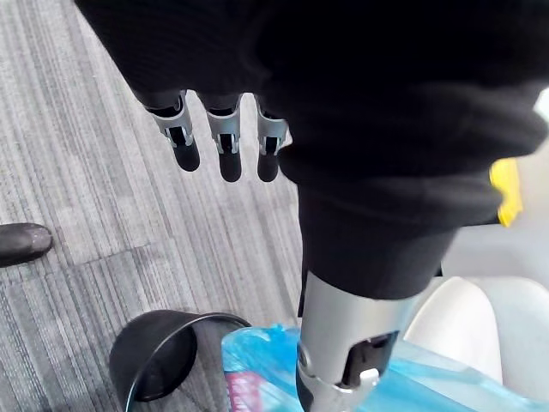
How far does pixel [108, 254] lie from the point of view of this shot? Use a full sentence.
Along the camera's viewing axis, pixel [108, 254] is 50.5 cm out.
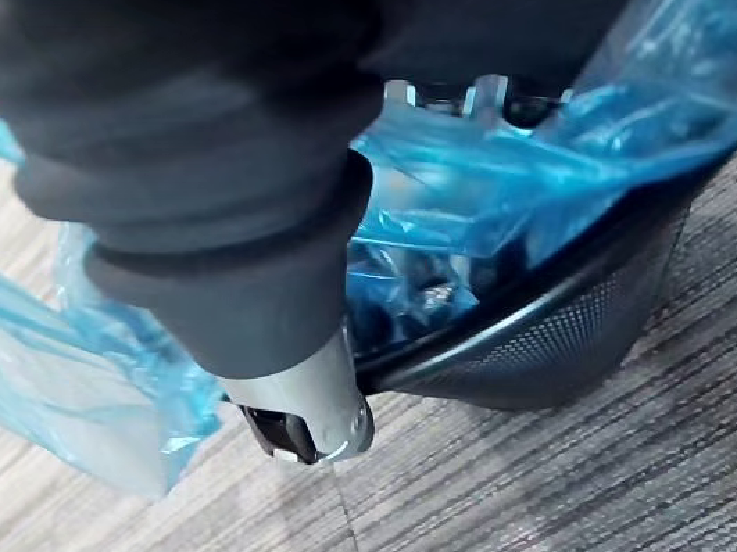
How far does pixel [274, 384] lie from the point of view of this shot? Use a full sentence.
Along the camera's viewing axis, pixel [274, 384] is 9.5 cm out.
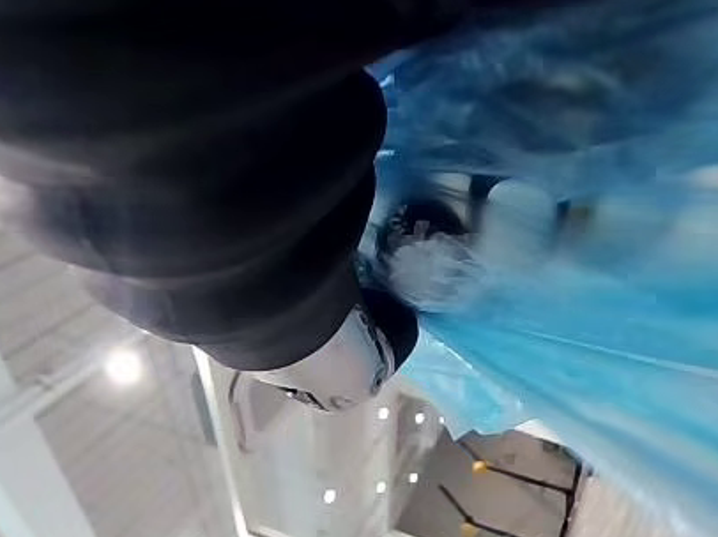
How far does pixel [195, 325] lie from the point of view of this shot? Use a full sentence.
Along the camera's viewing axis, pixel [195, 325] is 6.9 cm out.
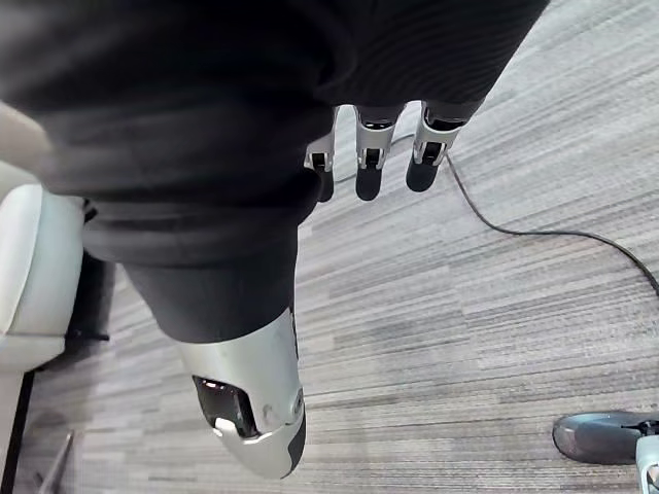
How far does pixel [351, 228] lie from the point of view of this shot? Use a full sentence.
Along the camera's viewing axis, pixel [351, 228] is 81.5 cm out.
